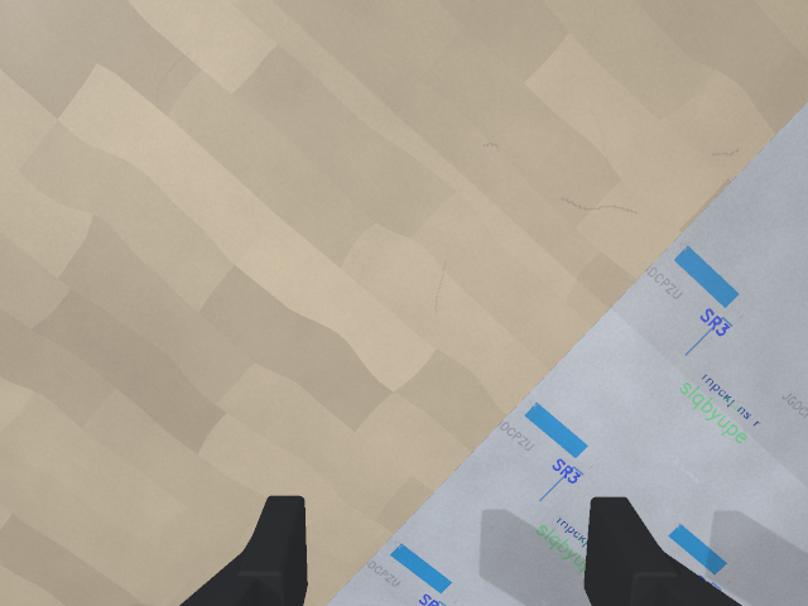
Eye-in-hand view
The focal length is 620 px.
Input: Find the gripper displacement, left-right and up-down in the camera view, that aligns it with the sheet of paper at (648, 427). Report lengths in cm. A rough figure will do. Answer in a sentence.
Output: Go 6 cm right and 0 cm up.
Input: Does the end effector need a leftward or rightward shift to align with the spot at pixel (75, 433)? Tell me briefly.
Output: Left for the spot at pixel (75, 433).
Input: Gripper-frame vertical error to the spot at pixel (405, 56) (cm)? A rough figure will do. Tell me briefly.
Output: 11 cm up in the wrist view.
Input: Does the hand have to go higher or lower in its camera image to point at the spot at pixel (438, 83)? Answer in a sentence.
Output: That's a move up.
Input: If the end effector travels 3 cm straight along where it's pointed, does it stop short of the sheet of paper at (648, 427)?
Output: Yes
